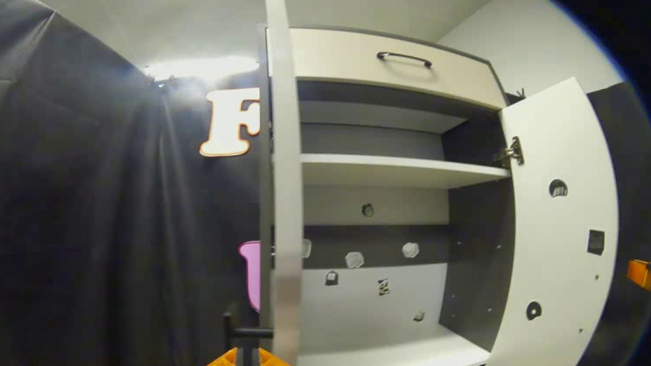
The z-distance from the camera to pixel x=222, y=126 is 960 mm.
Comparing how far pixel x=69, y=308 and pixel x=381, y=285 are from the camera, the farther is pixel x=381, y=285.
The picture puts pixel x=335, y=139 at a depth of 718 mm.
Along the camera's viewing axis, pixel x=397, y=141 is 747 mm out.
The estimated distance from pixel x=335, y=139 to pixel x=381, y=285 is 434 mm.
From pixel x=222, y=126 to pixel x=243, y=267 it is 586 mm.
From the camera's viewpoint, the closer of pixel x=243, y=267 and pixel x=88, y=206 is pixel x=88, y=206.
